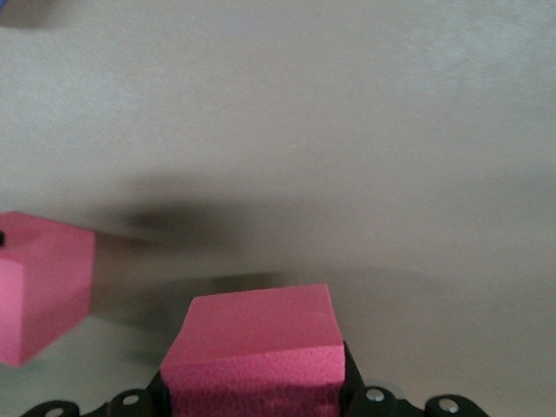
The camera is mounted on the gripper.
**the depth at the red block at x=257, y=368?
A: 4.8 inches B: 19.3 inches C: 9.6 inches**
A

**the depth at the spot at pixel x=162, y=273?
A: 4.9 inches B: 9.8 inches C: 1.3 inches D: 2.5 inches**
B

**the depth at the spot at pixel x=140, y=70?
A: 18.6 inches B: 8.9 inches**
B

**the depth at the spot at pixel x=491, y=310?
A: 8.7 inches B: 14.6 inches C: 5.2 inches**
A

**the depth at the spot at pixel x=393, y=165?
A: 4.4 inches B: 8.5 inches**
B

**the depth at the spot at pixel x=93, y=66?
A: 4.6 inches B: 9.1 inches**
B

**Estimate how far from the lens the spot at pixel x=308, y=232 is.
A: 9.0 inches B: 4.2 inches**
A

